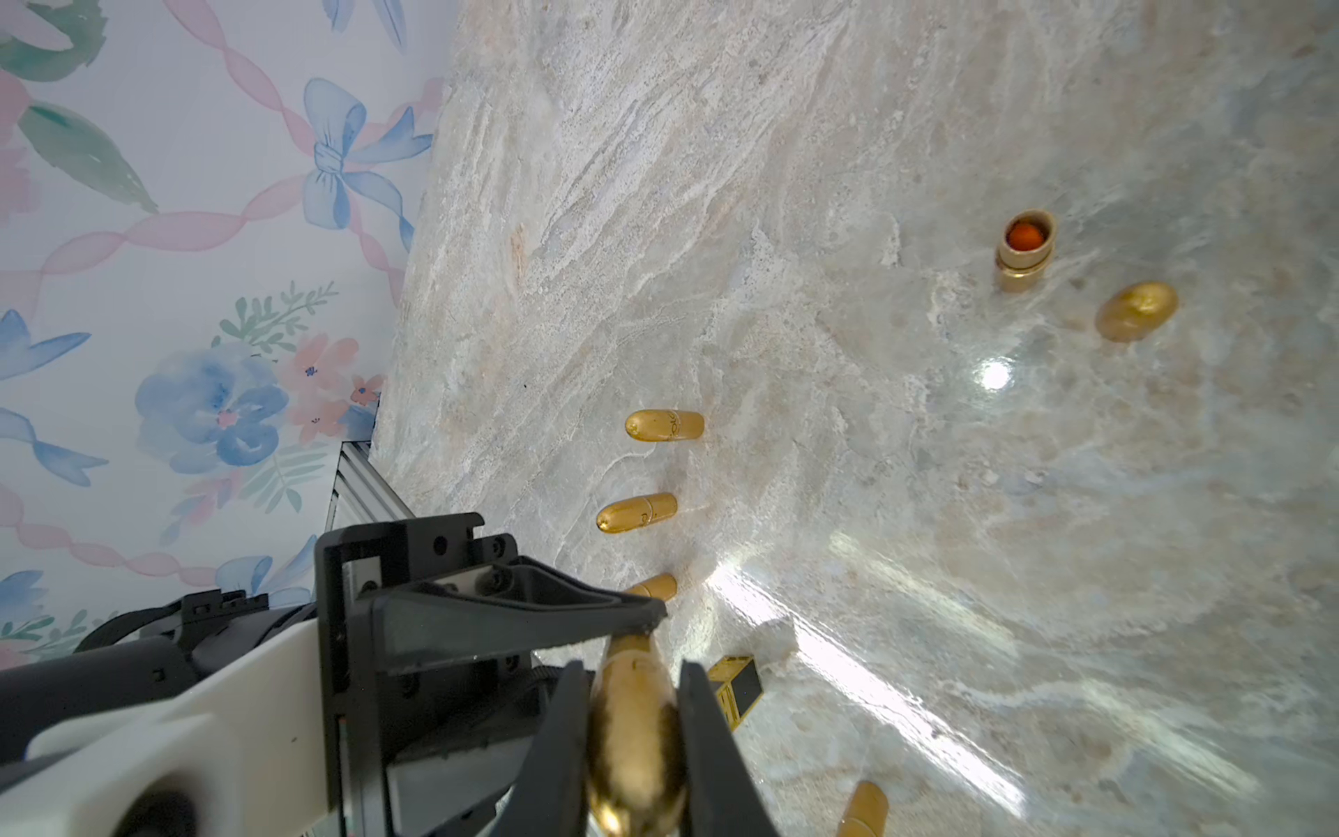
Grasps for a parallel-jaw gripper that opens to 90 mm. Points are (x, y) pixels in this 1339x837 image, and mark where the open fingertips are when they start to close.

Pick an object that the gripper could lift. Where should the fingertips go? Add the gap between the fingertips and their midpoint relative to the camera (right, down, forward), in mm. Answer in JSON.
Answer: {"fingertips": [[1088, 282], [1172, 352]], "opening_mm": 39, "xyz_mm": [205, -40, 196]}

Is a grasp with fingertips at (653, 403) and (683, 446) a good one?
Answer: Yes

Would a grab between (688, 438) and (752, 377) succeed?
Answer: No

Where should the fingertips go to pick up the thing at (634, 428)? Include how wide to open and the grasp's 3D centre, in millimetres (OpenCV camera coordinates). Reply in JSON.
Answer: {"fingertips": [[667, 391], [667, 460]], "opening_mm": 40, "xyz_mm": [16, 4, 292]}

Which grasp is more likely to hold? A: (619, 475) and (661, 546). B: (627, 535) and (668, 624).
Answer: A

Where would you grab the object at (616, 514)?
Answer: [[630, 481], [644, 543]]

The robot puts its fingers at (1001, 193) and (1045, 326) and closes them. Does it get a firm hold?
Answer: Yes

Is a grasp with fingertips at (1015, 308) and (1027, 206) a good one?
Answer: Yes

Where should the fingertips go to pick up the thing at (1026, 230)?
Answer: [[969, 256], [1080, 258]]

